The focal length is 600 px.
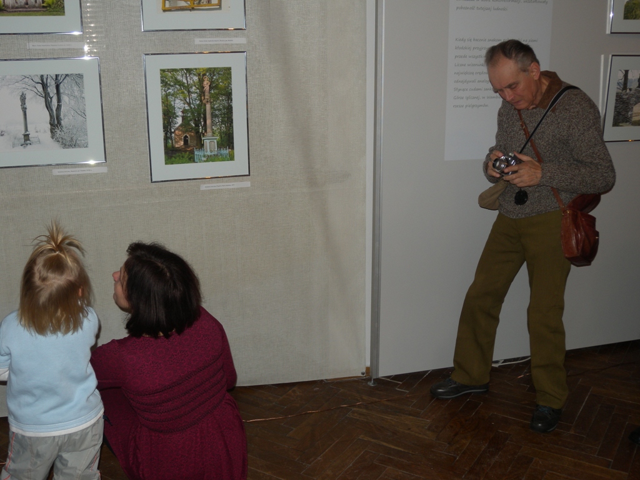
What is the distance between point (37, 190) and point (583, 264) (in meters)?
2.74

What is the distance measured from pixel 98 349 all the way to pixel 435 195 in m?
2.12

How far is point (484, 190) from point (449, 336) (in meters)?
0.95

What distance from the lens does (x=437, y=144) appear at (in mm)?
3432

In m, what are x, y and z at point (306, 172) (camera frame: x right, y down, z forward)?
(-0.07, -0.38, 3.36)

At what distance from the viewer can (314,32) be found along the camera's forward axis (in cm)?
318

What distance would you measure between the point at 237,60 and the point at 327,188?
33.2 inches

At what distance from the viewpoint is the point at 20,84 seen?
288 cm

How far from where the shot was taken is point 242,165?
3.26 m

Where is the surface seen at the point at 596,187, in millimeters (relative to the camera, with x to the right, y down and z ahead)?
(1315, -248, 2865)

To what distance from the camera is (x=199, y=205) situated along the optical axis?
10.7 feet

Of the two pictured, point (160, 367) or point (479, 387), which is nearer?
point (160, 367)

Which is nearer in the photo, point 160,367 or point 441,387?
point 160,367

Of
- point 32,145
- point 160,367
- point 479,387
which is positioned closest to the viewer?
point 160,367

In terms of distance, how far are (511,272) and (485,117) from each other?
0.92 m

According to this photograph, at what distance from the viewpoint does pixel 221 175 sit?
3242mm

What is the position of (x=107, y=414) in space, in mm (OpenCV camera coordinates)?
(-843, 692, 2387)

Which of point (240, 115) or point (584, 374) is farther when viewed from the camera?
point (584, 374)

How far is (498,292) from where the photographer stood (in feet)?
11.0

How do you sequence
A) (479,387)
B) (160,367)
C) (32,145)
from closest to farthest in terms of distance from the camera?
(160,367)
(32,145)
(479,387)

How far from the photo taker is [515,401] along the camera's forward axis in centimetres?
342

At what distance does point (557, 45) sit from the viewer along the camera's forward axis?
352 cm

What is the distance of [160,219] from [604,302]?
291 centimetres
